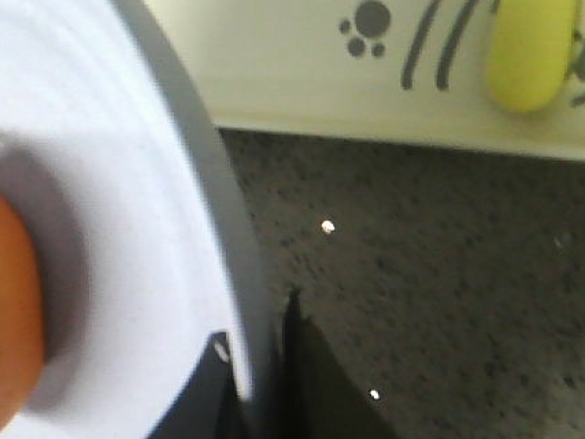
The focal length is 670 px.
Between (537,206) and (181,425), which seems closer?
(181,425)

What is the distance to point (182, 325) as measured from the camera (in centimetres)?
13.3

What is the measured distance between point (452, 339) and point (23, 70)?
0.150m

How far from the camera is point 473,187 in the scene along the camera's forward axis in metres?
0.214

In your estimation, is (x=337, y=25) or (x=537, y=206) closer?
(x=537, y=206)

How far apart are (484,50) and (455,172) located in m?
0.038

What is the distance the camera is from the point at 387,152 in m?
0.231

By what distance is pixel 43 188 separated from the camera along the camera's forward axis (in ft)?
0.492

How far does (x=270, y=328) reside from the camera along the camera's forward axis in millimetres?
98

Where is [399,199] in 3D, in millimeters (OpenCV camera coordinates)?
(36, -7, 229)

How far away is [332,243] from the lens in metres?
0.245

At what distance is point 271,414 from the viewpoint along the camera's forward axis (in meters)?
0.094

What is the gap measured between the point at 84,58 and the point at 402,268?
13.3cm

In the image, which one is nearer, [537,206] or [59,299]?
[59,299]

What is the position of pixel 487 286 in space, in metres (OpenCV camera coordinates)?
(0.059, 0.020, 0.212)

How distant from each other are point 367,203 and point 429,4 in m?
0.068

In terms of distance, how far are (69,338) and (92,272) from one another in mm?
19

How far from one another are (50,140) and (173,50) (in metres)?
0.053

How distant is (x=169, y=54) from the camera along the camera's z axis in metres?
0.105

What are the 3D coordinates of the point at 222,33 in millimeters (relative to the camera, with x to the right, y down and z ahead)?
(-28, -76, 271)

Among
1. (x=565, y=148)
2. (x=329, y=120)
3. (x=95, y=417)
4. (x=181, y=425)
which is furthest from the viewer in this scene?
(x=329, y=120)

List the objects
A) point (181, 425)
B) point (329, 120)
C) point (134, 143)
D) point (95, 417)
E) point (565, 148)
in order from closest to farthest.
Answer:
point (181, 425)
point (134, 143)
point (95, 417)
point (565, 148)
point (329, 120)

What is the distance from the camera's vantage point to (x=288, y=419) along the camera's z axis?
8.5 cm
